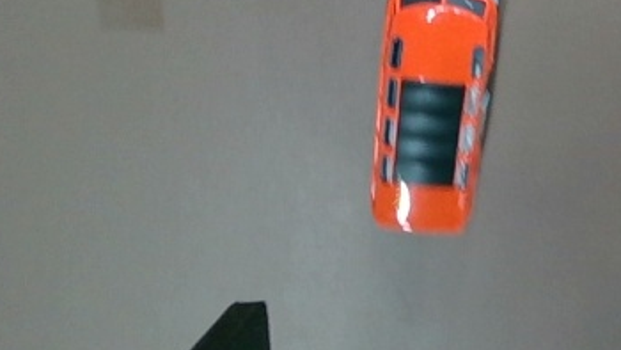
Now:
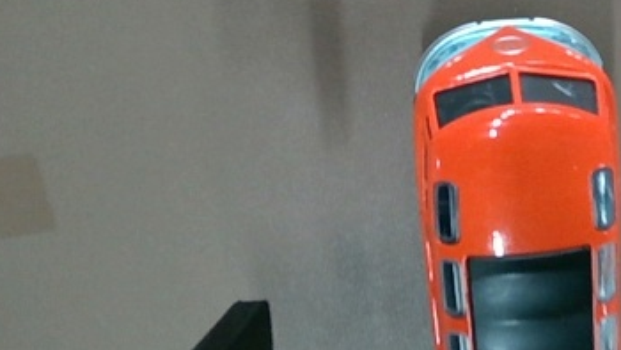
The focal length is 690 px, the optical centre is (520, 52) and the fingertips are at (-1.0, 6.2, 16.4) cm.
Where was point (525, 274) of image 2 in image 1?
[432, 91]
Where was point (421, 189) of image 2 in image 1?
[385, 42]
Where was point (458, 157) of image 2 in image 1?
[407, 27]
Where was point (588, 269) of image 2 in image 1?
[462, 97]
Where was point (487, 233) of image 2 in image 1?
[415, 68]
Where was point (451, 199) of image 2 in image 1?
[400, 47]
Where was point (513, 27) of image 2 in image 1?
out of view
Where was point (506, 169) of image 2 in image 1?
[431, 38]
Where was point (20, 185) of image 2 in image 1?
[148, 1]
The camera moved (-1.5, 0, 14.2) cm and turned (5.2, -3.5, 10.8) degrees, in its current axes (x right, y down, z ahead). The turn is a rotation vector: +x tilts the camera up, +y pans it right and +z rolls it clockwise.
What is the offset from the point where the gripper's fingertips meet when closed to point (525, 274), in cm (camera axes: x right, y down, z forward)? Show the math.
In image 1: (432, 91)
Lens distortion: small
With the camera's turn undone = (432, 91) rotated by (-5.2, 3.5, -10.8) degrees = (488, 166)
Shift in y = 166 - 274 = -108 px
Pixels from centre = 166 - 52 = 114 px
Depth = (focal length * move down - pixels from centre * move ahead) / shift = (690 * 0 - 114 * 14.2) / (-108) = (0 - 1618.8) / (-108) = -1618.8 / (-108) = 15.0 cm
Right of the camera = (x - centre x) * depth / focal length = (525 - 520) * 15.0 / 690 = 0.1 cm
Down from the camera = (y - centre y) * depth / focal length = (274 - 52) * 15.0 / 690 = 4.8 cm
Offset = (right, down, depth) - fingertips = (0.1, 4.8, 15.0) - (-1.0, 6.2, 16.4) = (1.1, -1.4, -1.4) cm
If I closed now, would that point be between the fingertips? maybe
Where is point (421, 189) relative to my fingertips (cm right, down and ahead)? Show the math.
In image 1: (385, 42)
Lens distortion: small
With the camera's turn undone = (385, 42) rotated by (-5.2, 3.5, -10.8) degrees = (434, 126)
Shift in y = 126 - 189 = -63 px
Pixels from centre = 126 - 52 = 74 px
Depth = (focal length * move down - pixels from centre * move ahead) / shift = (690 * 0 - 74 * 14.2) / (-63) = (0 - 1050.8) / (-63) = -1050.8 / (-63) = 16.7 cm
Right of the camera = (x - centre x) * depth / focal length = (421 - 520) * 16.7 / 690 = -2.4 cm
Down from the camera = (y - centre y) * depth / focal length = (189 - 52) * 16.7 / 690 = 3.3 cm
Offset = (right, down, depth) - fingertips = (-2.4, 3.3, 16.7) - (-1.0, 6.2, 16.4) = (-1.4, -2.9, 0.3) cm
If I closed now, would that point be between the fingertips? no
